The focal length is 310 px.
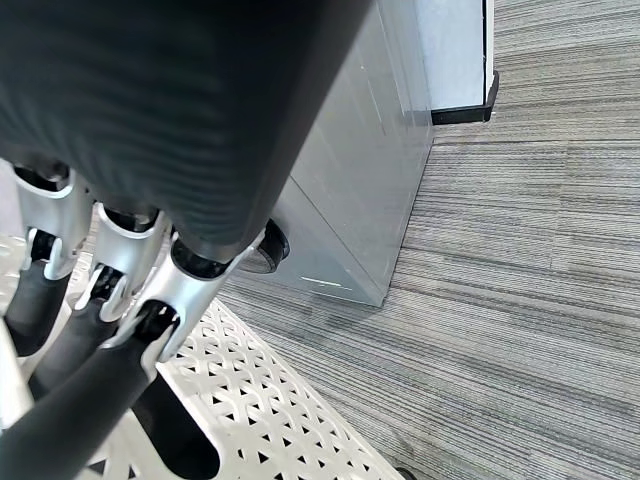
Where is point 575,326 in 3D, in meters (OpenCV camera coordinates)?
(0.503, 0.132, 0.589)

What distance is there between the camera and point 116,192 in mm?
66

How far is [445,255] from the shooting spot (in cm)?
73.7

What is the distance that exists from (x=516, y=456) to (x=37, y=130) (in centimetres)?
73.3

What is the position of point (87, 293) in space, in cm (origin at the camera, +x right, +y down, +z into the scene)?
(-7.6, 1.3, 11.1)

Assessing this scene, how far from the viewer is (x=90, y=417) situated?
3.05 inches

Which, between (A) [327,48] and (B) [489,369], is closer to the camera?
(A) [327,48]

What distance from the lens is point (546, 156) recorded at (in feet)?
2.39

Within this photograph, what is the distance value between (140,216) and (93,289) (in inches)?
1.41

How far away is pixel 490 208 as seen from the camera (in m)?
0.75

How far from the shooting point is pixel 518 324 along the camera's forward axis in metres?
0.62

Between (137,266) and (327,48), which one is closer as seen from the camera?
(327,48)

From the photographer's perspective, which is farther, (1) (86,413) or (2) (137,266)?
(2) (137,266)

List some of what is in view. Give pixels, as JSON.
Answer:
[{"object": "perforated wall", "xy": [271, 410]}]

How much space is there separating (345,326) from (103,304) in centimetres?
68.3

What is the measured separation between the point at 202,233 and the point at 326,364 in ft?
2.34

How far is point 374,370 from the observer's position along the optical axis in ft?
2.25

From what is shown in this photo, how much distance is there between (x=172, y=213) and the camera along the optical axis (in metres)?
0.07
